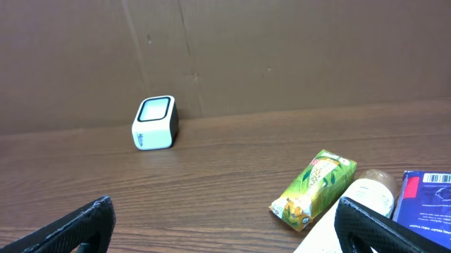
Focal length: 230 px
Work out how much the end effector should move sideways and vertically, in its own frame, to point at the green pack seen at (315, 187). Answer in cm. Right by 11.3 centimeters, down by 11.7 centimeters.
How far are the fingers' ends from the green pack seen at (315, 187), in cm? 22.4 centimeters.
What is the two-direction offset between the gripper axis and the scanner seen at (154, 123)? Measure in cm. Left by 15.5 centimeters, down by 13.5 centimeters.
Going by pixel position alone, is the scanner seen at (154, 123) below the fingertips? No.
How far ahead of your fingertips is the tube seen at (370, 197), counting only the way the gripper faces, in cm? 13.0 centimeters.
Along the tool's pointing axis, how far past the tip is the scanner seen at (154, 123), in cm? 39.0 centimeters.
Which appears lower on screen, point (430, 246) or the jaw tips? Point (430, 246).
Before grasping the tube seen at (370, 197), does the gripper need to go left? No.
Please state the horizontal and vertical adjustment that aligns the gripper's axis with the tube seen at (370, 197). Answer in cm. Right by 16.7 centimeters, down by 11.1 centimeters.
